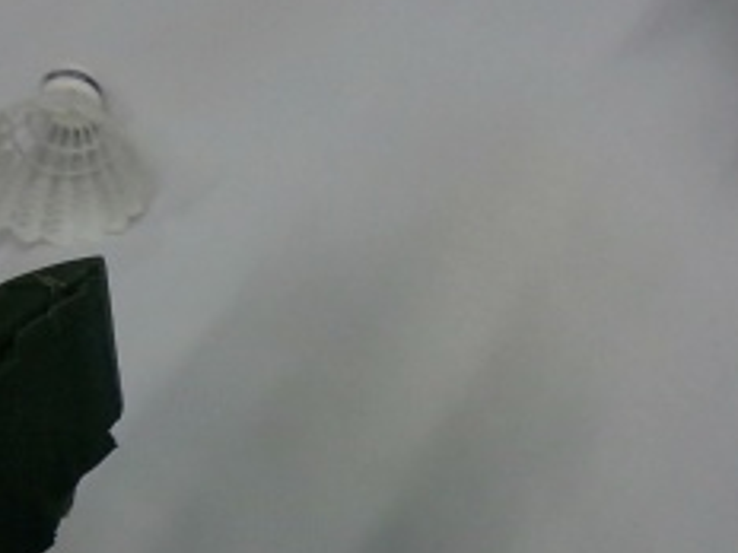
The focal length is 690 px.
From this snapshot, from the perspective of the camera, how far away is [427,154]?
0.292 m

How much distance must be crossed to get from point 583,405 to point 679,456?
0.113 feet

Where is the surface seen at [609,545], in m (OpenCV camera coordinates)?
(0.075, 0.084, 0.215)

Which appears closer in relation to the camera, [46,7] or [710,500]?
[710,500]

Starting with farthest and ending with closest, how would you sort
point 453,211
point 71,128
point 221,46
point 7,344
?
1. point 221,46
2. point 71,128
3. point 453,211
4. point 7,344

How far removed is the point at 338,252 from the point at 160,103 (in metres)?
0.115

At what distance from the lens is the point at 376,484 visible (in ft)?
0.748

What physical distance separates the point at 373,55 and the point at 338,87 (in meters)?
0.026

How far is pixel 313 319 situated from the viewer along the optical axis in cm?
25.8

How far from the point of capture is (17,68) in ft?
1.071

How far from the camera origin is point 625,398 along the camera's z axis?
0.237 meters

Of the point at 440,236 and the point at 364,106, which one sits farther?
the point at 364,106

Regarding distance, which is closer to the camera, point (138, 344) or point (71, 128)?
point (138, 344)

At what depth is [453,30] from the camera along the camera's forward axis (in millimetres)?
326

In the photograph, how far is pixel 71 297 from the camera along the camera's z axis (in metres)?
0.080

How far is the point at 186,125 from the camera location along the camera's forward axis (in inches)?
12.04

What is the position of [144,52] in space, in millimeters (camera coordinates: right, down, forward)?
(-106, -106, 328)

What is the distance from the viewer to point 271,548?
220 millimetres

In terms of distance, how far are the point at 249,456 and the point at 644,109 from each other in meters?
0.218

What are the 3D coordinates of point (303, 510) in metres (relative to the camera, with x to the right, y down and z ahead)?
(-0.021, 0.075, 0.225)

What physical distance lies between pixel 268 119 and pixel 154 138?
0.050 m

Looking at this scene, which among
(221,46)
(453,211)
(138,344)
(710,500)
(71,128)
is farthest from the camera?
(221,46)

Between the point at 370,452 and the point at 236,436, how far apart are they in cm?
4.6
